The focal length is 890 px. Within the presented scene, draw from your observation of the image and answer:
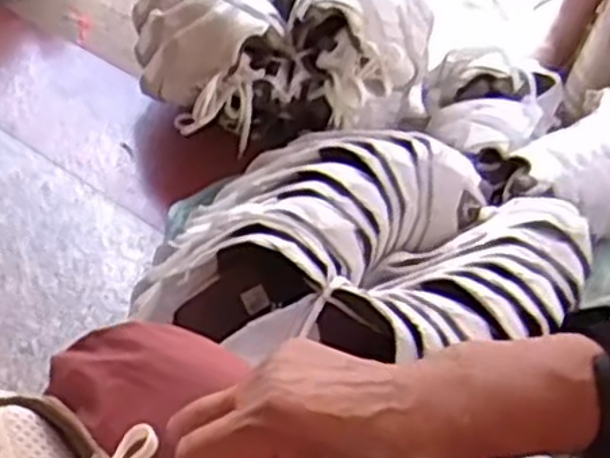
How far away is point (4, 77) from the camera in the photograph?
133.9 cm

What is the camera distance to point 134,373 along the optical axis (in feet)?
1.421

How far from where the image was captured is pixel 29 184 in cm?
115.1

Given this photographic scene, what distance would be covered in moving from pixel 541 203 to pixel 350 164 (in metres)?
0.217

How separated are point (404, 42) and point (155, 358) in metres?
0.853

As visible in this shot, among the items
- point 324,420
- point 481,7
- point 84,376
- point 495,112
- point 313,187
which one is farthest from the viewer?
point 481,7

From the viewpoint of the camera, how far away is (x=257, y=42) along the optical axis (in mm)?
1145

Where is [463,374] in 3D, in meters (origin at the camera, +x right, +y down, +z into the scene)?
(0.066, 0.062, 0.386)

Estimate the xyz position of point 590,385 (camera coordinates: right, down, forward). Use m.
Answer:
(0.113, 0.063, 0.376)

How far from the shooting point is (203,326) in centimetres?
97.6

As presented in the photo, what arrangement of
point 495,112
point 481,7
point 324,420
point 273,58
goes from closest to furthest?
1. point 324,420
2. point 273,58
3. point 495,112
4. point 481,7

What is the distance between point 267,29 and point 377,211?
0.908ft

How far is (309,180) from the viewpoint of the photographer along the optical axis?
1028 millimetres

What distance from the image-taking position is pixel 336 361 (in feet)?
1.294

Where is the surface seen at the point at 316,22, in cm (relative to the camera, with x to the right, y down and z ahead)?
(1.1, -25.8, 115.3)

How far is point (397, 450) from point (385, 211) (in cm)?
67.4

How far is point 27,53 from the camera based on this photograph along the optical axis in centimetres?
141.6

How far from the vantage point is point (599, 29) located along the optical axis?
150.0 centimetres

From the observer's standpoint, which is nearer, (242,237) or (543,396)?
(543,396)

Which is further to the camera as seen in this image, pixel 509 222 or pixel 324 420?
pixel 509 222

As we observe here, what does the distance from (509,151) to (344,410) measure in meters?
0.969

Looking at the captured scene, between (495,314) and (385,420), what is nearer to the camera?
(385,420)

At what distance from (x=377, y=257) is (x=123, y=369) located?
2.056 feet
